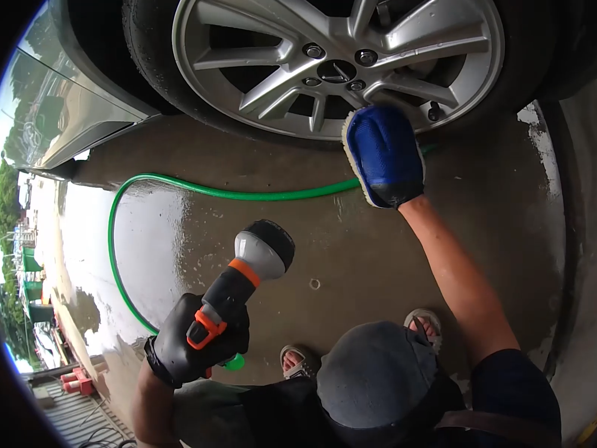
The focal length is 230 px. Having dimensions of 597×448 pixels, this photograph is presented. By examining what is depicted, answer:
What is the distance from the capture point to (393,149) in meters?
0.350

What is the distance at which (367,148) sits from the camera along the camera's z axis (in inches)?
14.65

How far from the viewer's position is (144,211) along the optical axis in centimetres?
79.6

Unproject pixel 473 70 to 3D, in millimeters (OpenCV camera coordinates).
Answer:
(238, -215, 194)

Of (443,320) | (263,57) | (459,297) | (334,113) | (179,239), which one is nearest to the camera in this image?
(263,57)

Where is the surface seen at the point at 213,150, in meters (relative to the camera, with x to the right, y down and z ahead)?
(-0.280, -0.231, 0.681)

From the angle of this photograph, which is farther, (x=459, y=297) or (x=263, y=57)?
(x=459, y=297)

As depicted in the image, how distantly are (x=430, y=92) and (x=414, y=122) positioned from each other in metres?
0.087

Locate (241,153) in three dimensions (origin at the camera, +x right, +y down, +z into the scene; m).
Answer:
(-0.174, -0.206, 0.652)

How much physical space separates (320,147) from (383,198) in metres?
0.234

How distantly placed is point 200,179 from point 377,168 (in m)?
0.574

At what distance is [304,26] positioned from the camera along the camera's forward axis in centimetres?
18.8

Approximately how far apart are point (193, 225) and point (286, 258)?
23.59 inches

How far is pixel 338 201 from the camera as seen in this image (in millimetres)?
565

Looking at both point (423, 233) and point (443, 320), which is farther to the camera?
point (443, 320)

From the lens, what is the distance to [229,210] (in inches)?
26.10

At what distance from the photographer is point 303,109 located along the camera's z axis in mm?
430

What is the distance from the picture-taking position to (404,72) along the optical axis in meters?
0.270

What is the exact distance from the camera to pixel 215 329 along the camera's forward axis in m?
0.173

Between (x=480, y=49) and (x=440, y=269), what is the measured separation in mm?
362

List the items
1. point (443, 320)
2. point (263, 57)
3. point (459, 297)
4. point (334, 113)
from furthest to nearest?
point (443, 320), point (334, 113), point (459, 297), point (263, 57)

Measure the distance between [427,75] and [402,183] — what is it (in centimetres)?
20.1

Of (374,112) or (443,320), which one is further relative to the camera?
(443,320)
